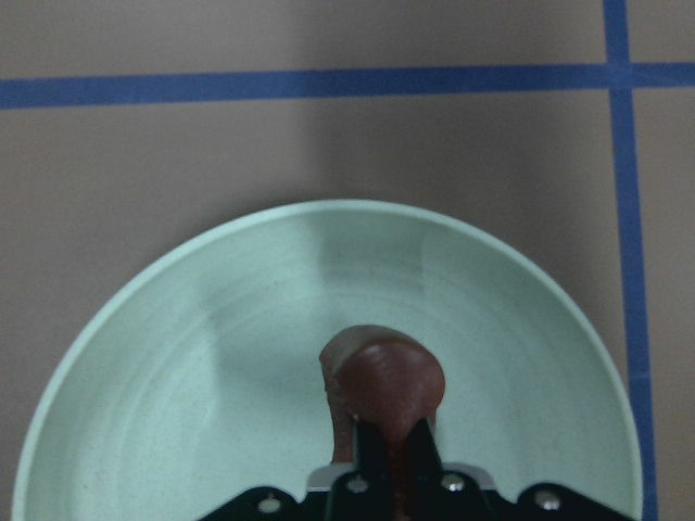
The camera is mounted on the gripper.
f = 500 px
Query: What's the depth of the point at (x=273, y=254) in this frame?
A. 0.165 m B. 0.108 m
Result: A. 0.165 m
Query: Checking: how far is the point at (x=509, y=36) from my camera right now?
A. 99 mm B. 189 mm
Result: B. 189 mm
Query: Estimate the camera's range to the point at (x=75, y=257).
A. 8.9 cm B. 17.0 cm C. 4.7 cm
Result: B. 17.0 cm
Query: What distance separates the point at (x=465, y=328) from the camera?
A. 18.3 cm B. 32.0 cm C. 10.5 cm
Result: A. 18.3 cm
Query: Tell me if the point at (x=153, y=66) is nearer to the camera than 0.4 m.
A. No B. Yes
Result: B. Yes
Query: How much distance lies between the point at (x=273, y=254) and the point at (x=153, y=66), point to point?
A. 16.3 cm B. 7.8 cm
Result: B. 7.8 cm
